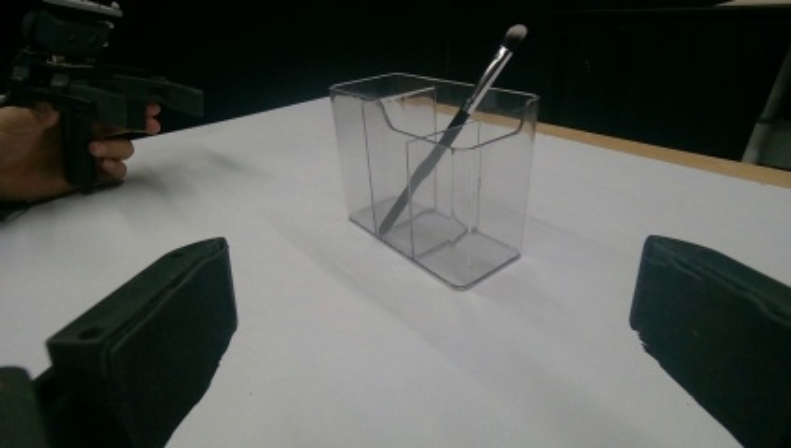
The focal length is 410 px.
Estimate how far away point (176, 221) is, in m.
0.332
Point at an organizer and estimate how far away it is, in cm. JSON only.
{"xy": [457, 228], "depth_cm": 21.6}
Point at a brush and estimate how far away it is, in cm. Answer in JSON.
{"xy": [517, 32], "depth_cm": 21.7}
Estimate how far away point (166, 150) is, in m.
0.497
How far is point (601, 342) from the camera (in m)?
0.194
